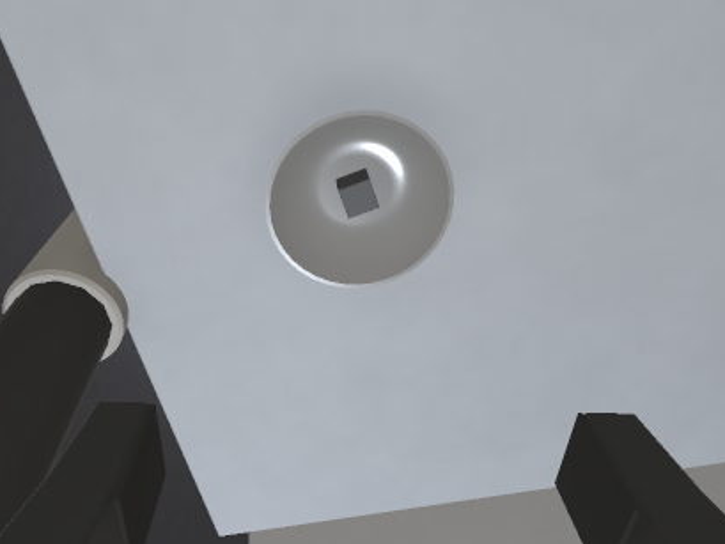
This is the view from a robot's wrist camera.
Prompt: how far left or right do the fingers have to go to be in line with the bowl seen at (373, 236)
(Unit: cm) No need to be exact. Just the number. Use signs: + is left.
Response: -3

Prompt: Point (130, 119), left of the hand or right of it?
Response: left

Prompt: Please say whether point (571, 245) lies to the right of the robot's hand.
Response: Yes.

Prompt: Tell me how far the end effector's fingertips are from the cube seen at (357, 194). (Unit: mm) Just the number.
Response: 291

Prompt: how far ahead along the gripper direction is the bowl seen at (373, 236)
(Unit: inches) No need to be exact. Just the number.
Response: 12

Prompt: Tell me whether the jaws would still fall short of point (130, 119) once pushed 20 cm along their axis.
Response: Yes.

